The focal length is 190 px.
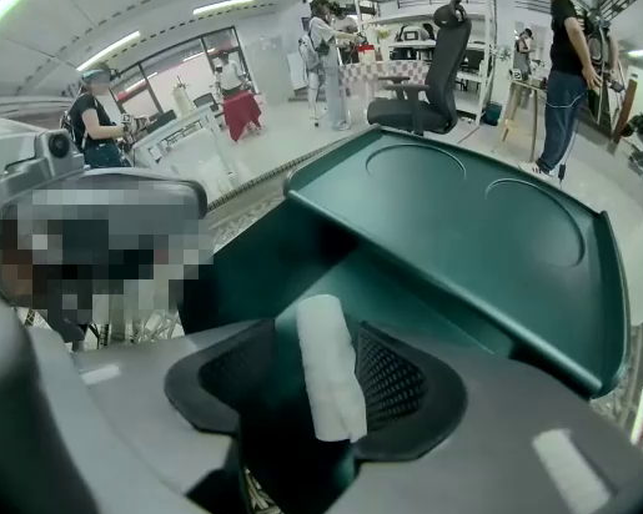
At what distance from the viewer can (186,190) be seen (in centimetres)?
8.0

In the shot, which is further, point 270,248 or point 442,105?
point 442,105

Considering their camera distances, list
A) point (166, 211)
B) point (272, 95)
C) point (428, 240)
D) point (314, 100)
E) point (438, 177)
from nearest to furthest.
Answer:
1. point (166, 211)
2. point (428, 240)
3. point (438, 177)
4. point (314, 100)
5. point (272, 95)

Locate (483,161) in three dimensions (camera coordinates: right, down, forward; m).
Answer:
(0.144, -0.079, 0.122)

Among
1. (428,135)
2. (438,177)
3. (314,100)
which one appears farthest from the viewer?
(314,100)

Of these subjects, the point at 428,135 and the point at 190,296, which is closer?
the point at 190,296

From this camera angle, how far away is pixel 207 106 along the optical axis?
2.842ft

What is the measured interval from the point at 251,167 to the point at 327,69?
1.395 metres

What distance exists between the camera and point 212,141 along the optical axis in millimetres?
1135

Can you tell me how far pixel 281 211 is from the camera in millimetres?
153

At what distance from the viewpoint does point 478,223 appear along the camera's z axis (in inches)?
3.74

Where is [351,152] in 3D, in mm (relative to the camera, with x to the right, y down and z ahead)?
(29, -98, 160)

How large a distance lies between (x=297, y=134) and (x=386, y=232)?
272.4 centimetres

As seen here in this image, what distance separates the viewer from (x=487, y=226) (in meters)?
0.093

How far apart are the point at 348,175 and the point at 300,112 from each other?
12.706 ft

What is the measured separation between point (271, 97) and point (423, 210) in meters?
5.615

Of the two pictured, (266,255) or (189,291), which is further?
(266,255)

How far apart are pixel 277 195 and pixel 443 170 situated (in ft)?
0.764

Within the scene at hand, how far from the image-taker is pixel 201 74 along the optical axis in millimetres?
2653

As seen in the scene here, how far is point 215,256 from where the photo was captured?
13.3cm

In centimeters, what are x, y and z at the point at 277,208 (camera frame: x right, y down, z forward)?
(-3.6, -4.0, 15.0)

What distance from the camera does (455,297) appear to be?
8.1 centimetres

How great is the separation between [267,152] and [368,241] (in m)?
2.395
